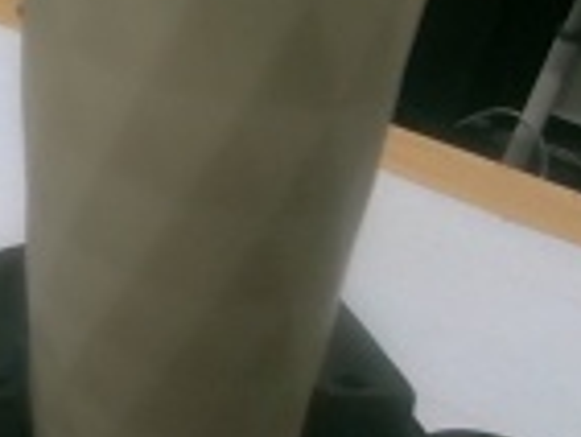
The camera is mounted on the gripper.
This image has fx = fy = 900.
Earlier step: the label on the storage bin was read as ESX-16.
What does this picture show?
A blurry close-up of a tapering object with a faint checked pattern, in front of dark parts and a pale surface with a wood-coloured edge.

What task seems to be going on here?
Something seems to be held or approached close to the camera, but the exact task isn't clear.

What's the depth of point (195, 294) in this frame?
About 59 millimetres.

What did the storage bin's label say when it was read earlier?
The storage bin's label said ESX-16.

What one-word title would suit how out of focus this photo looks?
Blurry

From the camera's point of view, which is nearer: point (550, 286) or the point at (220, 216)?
The point at (220, 216).

